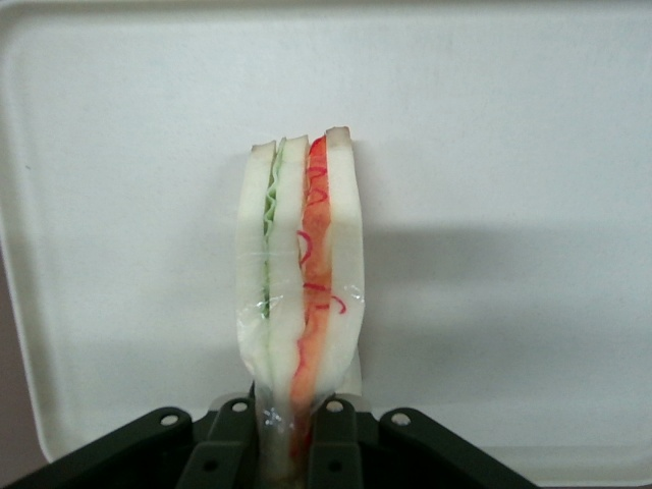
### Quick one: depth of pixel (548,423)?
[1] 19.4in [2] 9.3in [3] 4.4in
[2]

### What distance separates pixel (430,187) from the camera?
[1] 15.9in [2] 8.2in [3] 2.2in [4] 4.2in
[2]

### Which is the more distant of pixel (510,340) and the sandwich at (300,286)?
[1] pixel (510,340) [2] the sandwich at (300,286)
[1]

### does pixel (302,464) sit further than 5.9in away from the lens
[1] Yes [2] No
[2]

